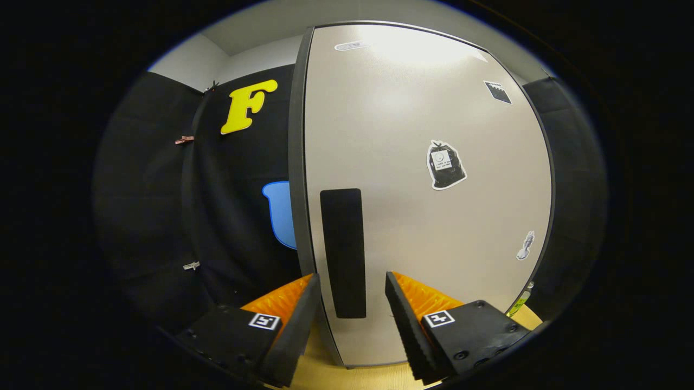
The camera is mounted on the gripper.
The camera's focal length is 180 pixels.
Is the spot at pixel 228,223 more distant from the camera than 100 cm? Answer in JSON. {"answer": false}
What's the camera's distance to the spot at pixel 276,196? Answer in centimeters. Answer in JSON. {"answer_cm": 61.4}
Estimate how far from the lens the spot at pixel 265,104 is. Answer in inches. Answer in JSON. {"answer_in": 22.1}
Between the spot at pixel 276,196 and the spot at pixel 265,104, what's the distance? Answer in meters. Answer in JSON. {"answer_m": 0.447}
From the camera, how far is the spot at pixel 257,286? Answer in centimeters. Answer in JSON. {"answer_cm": 63.3}
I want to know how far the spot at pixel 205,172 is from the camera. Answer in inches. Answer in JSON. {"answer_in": 22.3}
